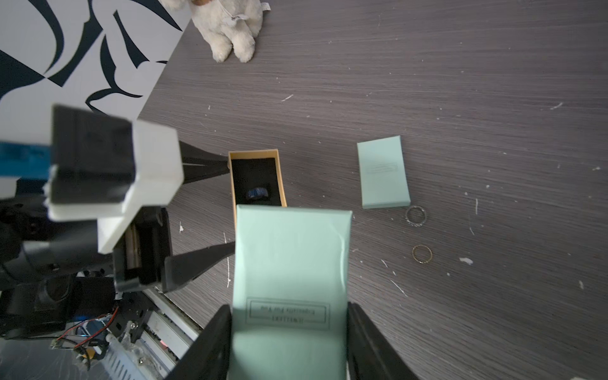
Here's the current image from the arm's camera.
Question: Measure longest side of the mint green box at (385, 192). I need it in inches.
Answer: 3.2 inches

